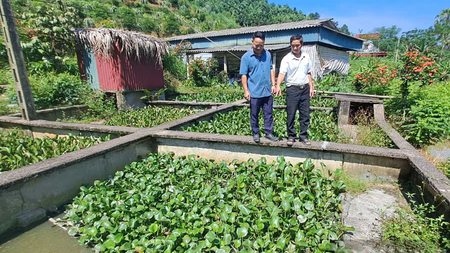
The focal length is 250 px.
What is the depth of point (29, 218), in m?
2.979
